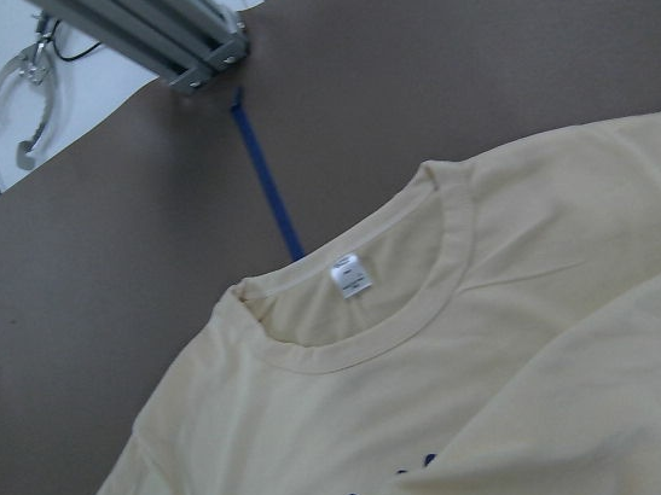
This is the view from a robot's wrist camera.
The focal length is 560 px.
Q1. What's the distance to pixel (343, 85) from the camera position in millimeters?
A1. 401

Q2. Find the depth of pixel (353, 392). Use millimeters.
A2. 370

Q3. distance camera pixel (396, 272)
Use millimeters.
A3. 369

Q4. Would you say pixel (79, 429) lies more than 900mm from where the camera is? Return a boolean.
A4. false

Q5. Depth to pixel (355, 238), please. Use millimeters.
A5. 384

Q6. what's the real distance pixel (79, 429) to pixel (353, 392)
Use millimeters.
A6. 250

